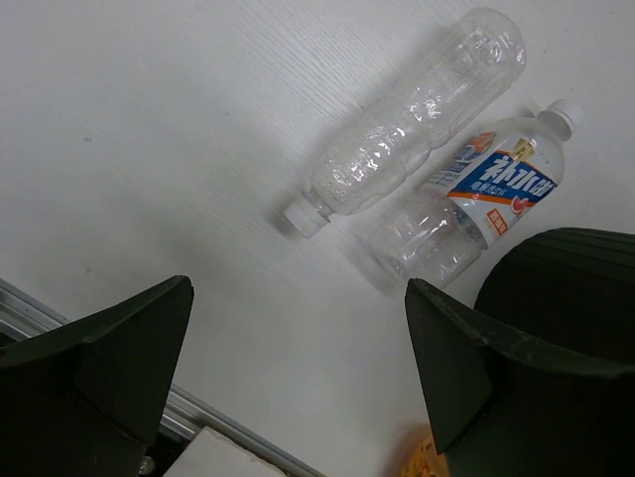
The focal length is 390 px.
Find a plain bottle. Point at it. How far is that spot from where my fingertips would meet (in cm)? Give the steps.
Where the fingertips would meet: pixel (295, 286), depth ≈ 14.9 cm
Plain bottle: pixel (477, 62), depth ≈ 29.3 cm
Forward = object depth − fingertip depth = 29.3 − 14.9 = 14.4 cm
Right of the fingertips ≈ 13.2 cm
Down from the fingertips ≈ -15.3 cm
Total distance = √(forward² + right² + down²) = √(14.4² + 13.2² + (-15.3)²) = 24.8 cm
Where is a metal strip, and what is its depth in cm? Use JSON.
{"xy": [25, 318], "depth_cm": 31.8}
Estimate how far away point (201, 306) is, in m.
0.339
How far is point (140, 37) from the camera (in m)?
0.286
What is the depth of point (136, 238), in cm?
31.8
